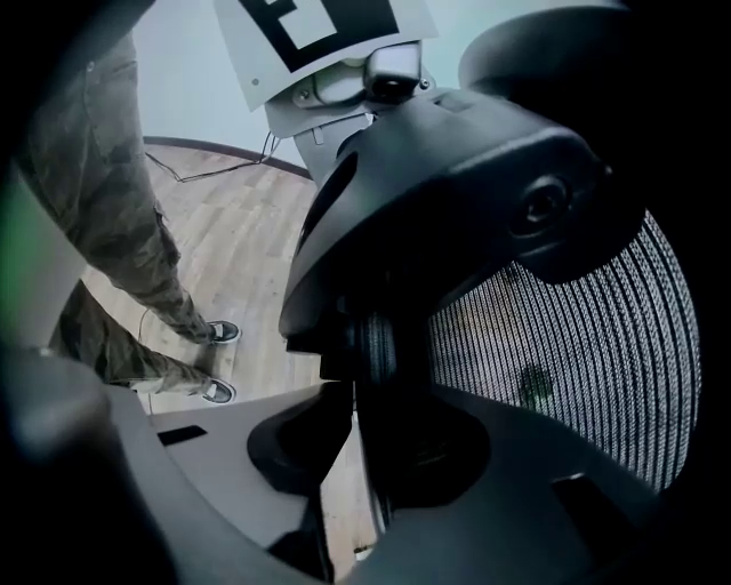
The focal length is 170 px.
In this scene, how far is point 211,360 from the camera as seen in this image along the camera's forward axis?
0.616m

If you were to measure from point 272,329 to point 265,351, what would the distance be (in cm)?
11.7

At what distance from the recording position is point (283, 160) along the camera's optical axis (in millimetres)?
1271

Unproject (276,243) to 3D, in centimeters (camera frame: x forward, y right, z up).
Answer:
(103.1, -58.7, 31.4)

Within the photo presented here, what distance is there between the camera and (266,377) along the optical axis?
2.345ft

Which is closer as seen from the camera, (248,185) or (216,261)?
(216,261)

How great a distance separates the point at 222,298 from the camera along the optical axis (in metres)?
0.744

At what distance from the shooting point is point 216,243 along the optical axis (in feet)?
2.702

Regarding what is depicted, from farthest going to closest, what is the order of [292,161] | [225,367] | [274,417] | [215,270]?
[292,161] > [215,270] > [225,367] > [274,417]

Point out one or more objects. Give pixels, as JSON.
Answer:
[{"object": "mesh", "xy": [583, 354]}]

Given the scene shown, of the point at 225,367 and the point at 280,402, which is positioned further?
the point at 225,367

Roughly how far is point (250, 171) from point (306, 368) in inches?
64.41

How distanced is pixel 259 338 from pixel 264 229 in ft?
2.365

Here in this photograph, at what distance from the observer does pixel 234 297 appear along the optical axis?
0.782m

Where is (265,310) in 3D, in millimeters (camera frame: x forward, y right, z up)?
(841, -541, -97)

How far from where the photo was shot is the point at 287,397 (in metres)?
0.073

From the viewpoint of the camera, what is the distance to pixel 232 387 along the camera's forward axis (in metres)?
0.616

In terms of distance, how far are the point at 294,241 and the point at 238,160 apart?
1.107 meters
